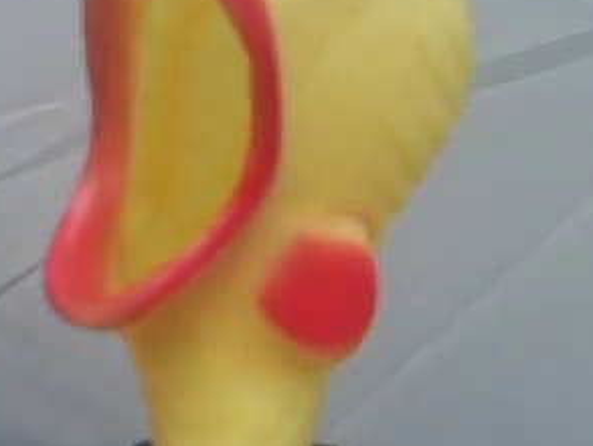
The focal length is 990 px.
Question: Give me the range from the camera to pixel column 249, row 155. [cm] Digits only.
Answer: 9.3

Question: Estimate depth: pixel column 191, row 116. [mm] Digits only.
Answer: 95

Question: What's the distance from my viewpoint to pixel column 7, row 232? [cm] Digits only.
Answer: 38.5

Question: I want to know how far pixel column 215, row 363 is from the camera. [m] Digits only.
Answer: 0.096

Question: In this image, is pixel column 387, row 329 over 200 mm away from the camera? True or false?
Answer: true

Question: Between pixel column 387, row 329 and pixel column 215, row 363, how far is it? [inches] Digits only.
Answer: 13.7

